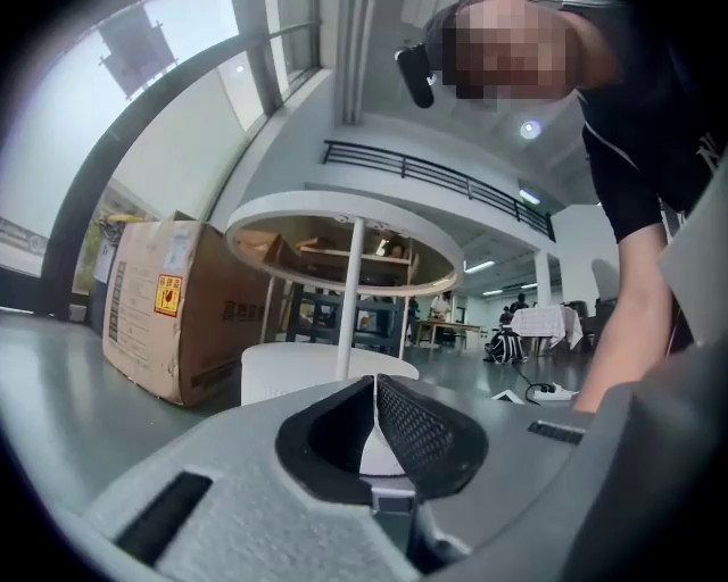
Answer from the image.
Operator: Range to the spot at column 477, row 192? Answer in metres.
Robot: 3.193
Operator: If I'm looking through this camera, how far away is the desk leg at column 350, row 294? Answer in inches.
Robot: 6.9
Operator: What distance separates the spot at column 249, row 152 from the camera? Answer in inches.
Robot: 49.3
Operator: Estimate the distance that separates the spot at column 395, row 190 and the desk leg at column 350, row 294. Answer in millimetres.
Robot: 3099
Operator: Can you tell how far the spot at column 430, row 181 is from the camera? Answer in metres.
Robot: 3.062
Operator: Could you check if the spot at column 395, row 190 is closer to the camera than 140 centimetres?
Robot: no
